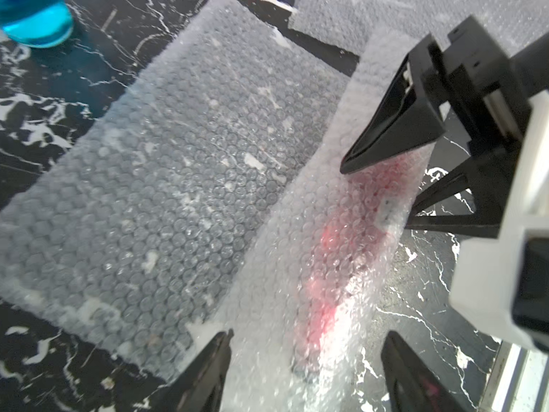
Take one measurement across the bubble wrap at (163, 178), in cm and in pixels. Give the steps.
True size ≈ 16.0 cm
Opposite edges: (88, 132), (254, 235)
Apparent size = √((254 − 88)² + (235 − 132)²) = 195 px
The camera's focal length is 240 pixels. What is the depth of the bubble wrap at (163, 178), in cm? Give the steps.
Distance = focal length × true size / apparent size = 240 × 16.0 / 195 = 19.7 cm
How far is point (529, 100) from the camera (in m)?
0.099
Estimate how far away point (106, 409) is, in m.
0.160
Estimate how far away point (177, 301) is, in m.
0.184
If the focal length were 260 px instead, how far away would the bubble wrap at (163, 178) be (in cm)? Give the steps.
Distance = focal length × true size / apparent size = 260 × 16.0 / 195 = 21.3 cm
